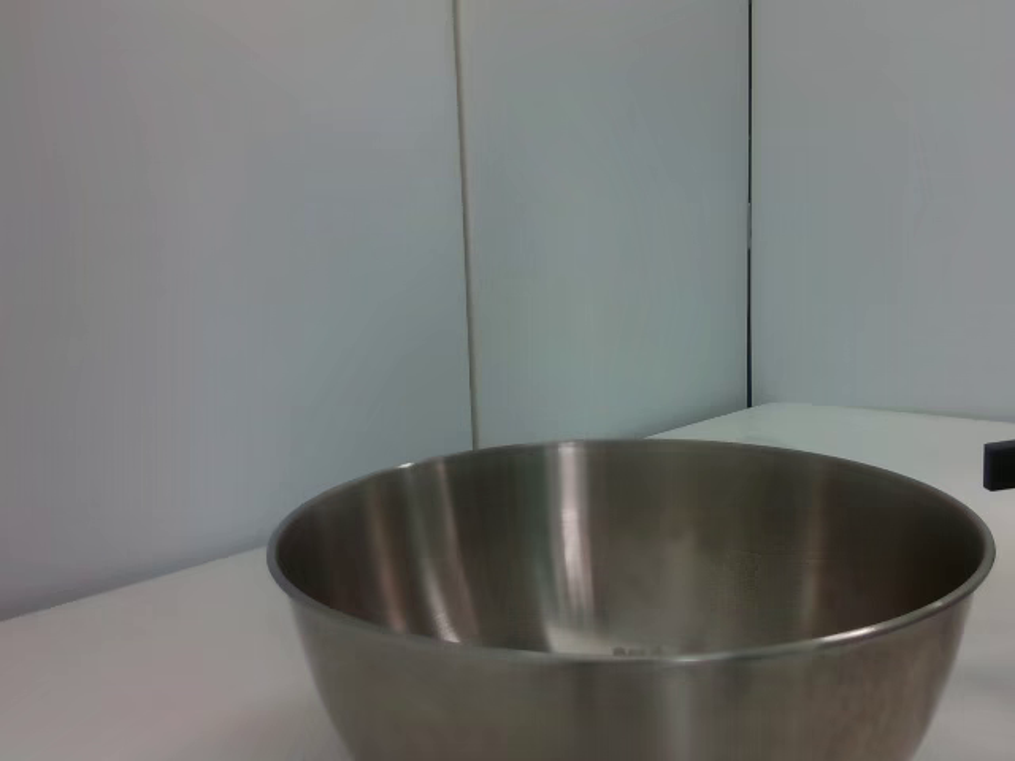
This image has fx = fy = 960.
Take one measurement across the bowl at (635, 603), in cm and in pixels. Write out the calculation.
Physical span ≈ 16.9 cm
Edge pixels: (291, 600), (971, 600)
Span in the image = 971 − 291 = 680 px
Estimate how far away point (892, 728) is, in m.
0.23
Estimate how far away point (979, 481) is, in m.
0.64
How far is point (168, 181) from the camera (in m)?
0.53
